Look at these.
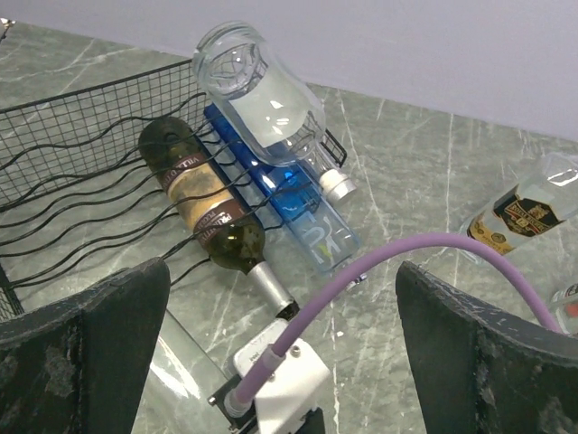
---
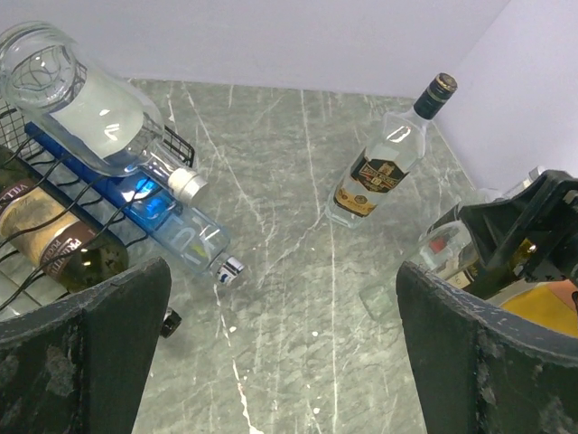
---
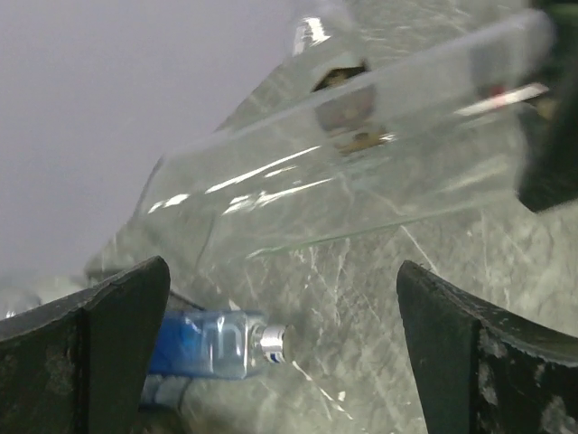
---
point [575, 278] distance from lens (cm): 33
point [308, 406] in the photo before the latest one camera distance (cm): 47
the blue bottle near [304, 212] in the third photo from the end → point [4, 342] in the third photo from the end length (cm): 42
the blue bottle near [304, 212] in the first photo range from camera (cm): 48
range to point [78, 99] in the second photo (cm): 38
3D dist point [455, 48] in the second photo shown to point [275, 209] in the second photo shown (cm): 58
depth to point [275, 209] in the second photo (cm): 62
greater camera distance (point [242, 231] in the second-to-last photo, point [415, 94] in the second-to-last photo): point [415, 94] in the second-to-last photo
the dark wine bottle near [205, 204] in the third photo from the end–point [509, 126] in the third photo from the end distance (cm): 68
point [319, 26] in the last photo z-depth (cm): 33
